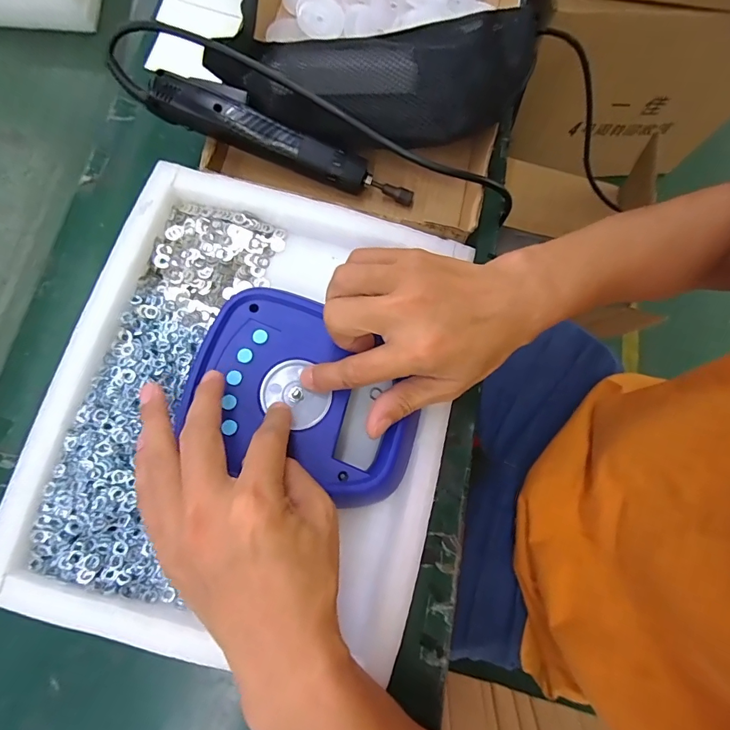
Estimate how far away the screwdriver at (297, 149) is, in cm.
39.0
